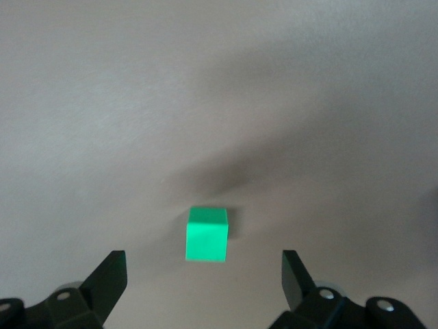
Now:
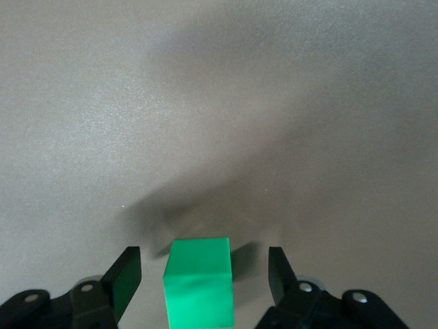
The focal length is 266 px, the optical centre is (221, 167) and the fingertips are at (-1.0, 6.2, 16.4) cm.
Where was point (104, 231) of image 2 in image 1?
[146, 197]
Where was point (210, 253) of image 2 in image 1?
[216, 217]
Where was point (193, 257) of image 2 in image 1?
[205, 217]
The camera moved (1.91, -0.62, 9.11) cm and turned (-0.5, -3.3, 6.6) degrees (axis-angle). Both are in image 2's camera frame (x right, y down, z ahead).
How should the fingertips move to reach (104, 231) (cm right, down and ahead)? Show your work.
Match in image 1: (146, 197)
Lens distortion: small
With the camera's turn undone = (146, 197) rotated by (0.5, 3.3, -6.6) degrees = (166, 202)
Disparity in x = 166 - 104 = 62 px
Pixels from centre = 166 - 221 = -55 px
Depth = (focal length * move right - pixels from centre * move ahead) / disparity = (266 * 1.91 - (-55) * 9.11) / 62 = (508.06 - (-501.05)) / 62 = 1009.11 / 62 = 16.3 cm
Right of the camera = (x - centre x) * depth / focal length = (104 - 221) * 16.3 / 266 = -7.2 cm
Down from the camera = (y - centre y) * depth / focal length = (231 - 167) * 16.3 / 266 = 3.9 cm
From the fingertips = (right, down, depth) - fingertips = (-7.2, 3.9, 16.3) - (-1.0, 6.2, 16.4) = (-6.2, -2.3, -0.1) cm
Between the fingers? no
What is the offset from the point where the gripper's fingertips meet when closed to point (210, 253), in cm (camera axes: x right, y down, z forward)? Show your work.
Match in image 1: (216, 217)
Lens distortion: small
With the camera's turn undone = (216, 217) rotated by (0.5, 3.3, -6.6) degrees = (237, 214)
Disparity in y = 214 - 253 = -39 px
Pixels from centre = 214 - 167 = 47 px
Depth = (focal length * move down - pixels from centre * move ahead) / disparity = (266 * (-0.62) - 47 * 9.11) / (-39) = (-164.92 - 428.17) / (-39) = -593.09 / (-39) = 15.2 cm
Right of the camera = (x - centre x) * depth / focal length = (210 - 221) * 15.2 / 266 = -0.6 cm
Down from the camera = (y - centre y) * depth / focal length = (253 - 167) * 15.2 / 266 = 4.9 cm
From the fingertips = (right, down, depth) - fingertips = (-0.6, 4.9, 15.2) - (-1.0, 6.2, 16.4) = (0.4, -1.3, -1.2) cm
Between the fingers? maybe
